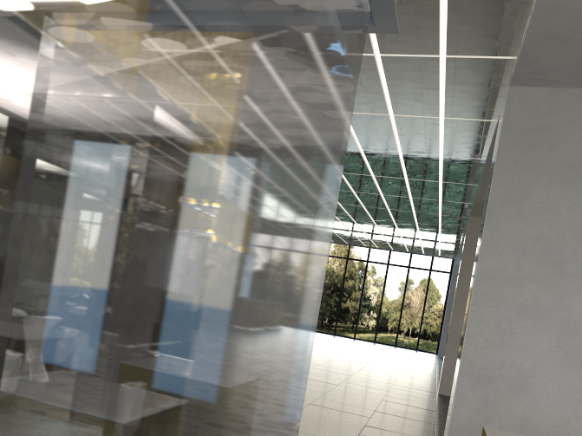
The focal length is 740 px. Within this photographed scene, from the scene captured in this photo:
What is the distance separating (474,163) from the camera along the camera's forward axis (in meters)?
19.2

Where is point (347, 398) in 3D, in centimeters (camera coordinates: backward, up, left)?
(-1845, -430, -129)

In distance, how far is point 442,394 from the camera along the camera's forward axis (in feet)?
78.5

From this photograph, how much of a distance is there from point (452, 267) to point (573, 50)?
40586 millimetres

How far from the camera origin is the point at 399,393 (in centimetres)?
2175

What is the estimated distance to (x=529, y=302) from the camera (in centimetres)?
1060

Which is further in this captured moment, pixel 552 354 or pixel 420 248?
pixel 420 248

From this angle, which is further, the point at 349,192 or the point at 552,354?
the point at 349,192

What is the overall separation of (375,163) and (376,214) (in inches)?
449

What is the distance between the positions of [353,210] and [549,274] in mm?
20912

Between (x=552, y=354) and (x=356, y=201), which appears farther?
(x=356, y=201)

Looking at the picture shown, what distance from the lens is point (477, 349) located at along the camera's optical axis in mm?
10612

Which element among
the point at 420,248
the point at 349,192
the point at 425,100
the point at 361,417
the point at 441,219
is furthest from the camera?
the point at 420,248

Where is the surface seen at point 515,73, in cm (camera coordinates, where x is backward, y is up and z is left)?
(-1042, 173, -261)

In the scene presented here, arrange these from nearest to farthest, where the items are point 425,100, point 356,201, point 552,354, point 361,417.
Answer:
point 552,354 → point 425,100 → point 361,417 → point 356,201

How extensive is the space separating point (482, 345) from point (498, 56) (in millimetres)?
3995

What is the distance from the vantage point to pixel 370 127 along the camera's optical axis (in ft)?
54.6

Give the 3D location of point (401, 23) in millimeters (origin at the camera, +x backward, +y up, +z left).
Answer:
(-10549, 2466, -1326)

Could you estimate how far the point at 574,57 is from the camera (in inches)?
382

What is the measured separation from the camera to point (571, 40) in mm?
9149

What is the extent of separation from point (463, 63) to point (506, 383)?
180 inches

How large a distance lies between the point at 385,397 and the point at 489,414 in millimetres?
9951

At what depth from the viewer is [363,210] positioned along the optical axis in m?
31.0
